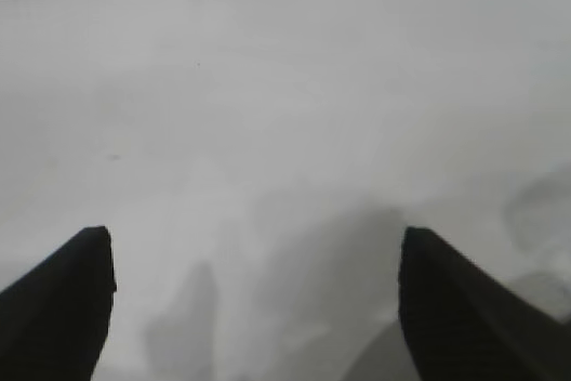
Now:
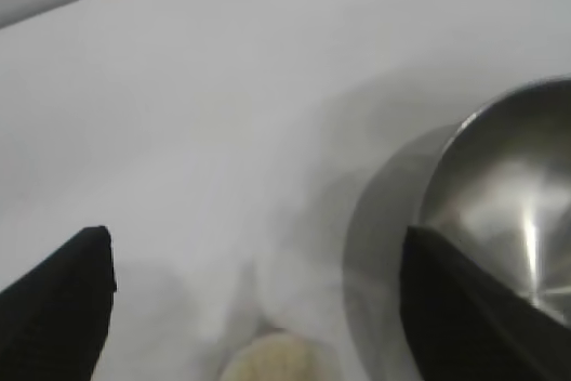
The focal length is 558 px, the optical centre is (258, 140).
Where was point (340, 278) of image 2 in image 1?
out of view
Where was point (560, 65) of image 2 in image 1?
out of view
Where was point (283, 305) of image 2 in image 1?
out of view
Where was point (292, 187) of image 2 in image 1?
[261, 332]
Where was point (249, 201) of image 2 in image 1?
[203, 338]
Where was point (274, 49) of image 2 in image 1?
[280, 148]
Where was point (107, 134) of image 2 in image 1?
[44, 196]
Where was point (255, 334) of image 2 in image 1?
out of view
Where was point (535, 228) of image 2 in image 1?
out of view
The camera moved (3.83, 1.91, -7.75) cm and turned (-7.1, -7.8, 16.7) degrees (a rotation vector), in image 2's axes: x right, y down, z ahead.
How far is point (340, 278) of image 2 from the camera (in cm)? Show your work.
In image 1: out of view, so can't triangulate
Depth by eye ≈ 33.4 cm
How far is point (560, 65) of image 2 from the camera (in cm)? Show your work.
In image 1: out of view, so can't triangulate
Depth by eye ≈ 40.0 cm
